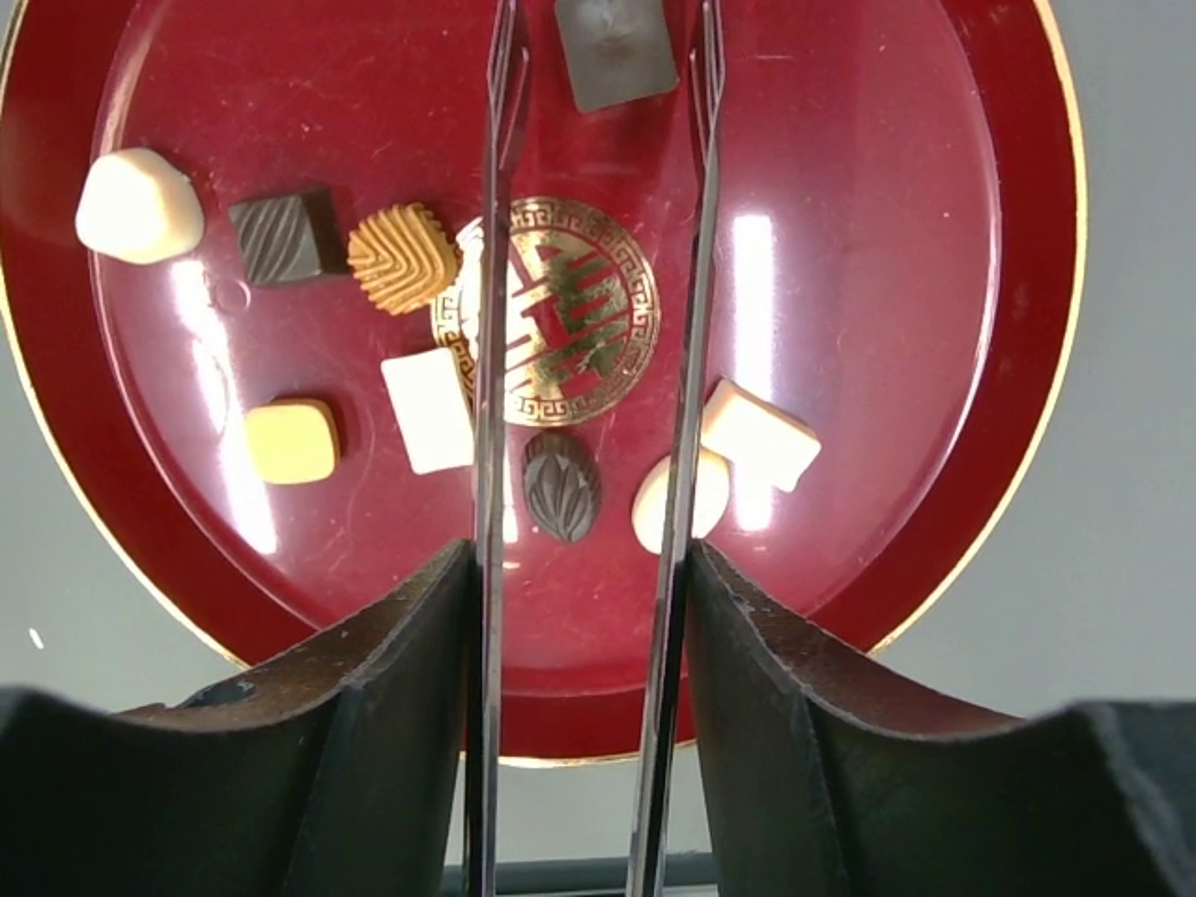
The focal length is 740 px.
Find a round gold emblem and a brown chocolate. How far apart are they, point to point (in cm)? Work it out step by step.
Round gold emblem: at (583, 309), depth ~ 22.8 cm
Brown chocolate: at (563, 486), depth ~ 23.0 cm
Difference across the image ~ 5.6 cm
Depth difference = 23.0 - 22.8 = 0.2 cm
Straight-line distance = sqrt(difference across the image**2 + depth difference**2) = sqrt(5.6**2 + 0.2**2) = 5.6 cm
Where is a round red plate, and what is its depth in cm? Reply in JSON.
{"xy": [903, 238], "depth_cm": 22.2}
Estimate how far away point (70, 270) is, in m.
0.21
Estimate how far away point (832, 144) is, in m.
0.21
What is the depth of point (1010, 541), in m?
0.26
